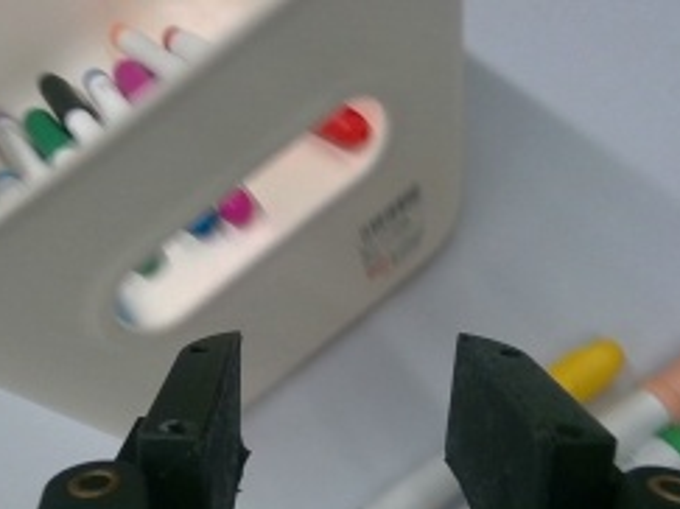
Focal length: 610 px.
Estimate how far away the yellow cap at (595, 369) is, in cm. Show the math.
Actual size ≈ 1.5 cm
Endpoints: (575, 350), (609, 383)
Size in the image = √((609 − 575)² + (383 − 350)²) = 47 px
Depth = focal length × actual size / size in the image = 610 × 1.5 / 47 = 19.5 cm
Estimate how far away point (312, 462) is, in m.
0.226
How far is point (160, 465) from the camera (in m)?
0.070
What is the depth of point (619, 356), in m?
0.201
